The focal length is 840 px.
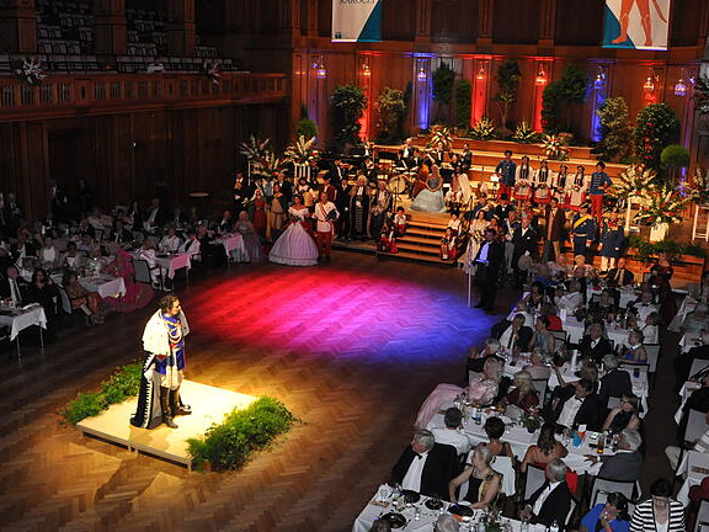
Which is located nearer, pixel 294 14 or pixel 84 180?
pixel 84 180

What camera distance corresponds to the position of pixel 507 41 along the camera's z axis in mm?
25641

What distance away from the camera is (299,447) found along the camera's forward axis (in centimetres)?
941

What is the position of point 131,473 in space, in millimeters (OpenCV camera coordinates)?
(-2324, 2157, 8714)

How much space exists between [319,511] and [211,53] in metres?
19.1

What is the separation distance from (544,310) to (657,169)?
1228 cm

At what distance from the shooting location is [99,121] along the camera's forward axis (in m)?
19.6

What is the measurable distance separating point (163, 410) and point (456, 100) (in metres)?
18.6

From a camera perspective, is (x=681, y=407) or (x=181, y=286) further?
(x=181, y=286)

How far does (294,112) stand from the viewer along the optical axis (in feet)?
82.4

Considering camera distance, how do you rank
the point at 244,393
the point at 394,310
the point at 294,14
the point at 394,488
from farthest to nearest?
the point at 294,14 > the point at 394,310 > the point at 244,393 > the point at 394,488

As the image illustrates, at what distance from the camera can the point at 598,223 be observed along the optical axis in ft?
57.0

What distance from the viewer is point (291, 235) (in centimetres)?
1708

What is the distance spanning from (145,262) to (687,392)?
28.9 ft

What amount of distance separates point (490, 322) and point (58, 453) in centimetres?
738

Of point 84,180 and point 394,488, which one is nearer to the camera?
point 394,488

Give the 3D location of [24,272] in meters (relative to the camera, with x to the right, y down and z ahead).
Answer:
(-5.11, 0.10, 12.93)

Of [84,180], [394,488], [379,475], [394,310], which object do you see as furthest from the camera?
[84,180]

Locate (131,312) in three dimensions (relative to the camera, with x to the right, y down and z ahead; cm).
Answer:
(-368, 76, 1379)

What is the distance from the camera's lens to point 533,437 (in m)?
8.08

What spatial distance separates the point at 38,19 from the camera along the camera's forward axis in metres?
20.7

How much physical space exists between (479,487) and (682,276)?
10.3 metres

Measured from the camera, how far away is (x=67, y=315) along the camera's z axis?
1330 centimetres
